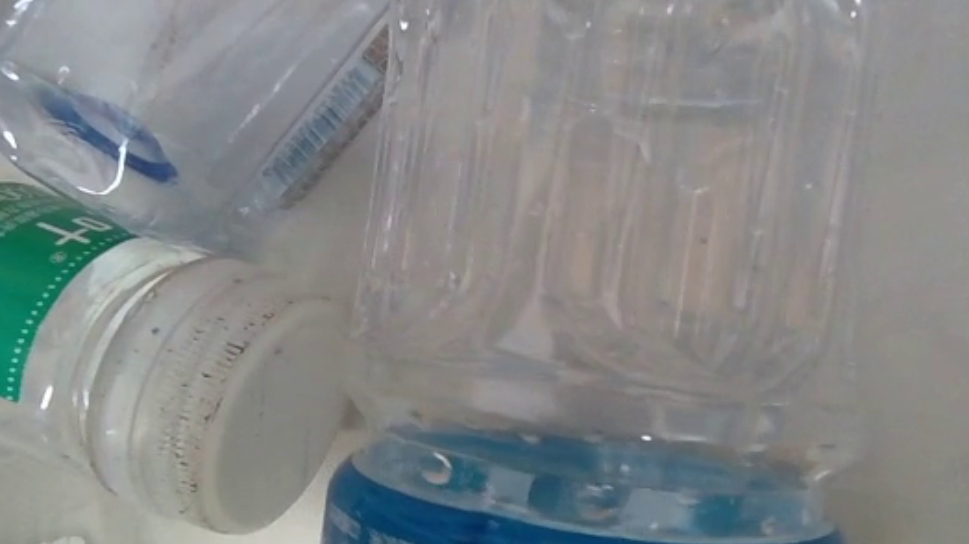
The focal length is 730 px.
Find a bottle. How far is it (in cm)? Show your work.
Location: (158, 369)
Endpoints: (94, 475), (176, 248)
Size in pixels = sqrt((176 - 94)^2 + (475 - 248)^2) = 241 px
Physical size: about 3.5 cm
Depth = focal length * physical size / size in pixels = 730 * 3.5 / 241 = 10.6 cm
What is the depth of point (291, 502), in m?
0.118
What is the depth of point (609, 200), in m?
0.129
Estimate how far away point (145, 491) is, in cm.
10.0
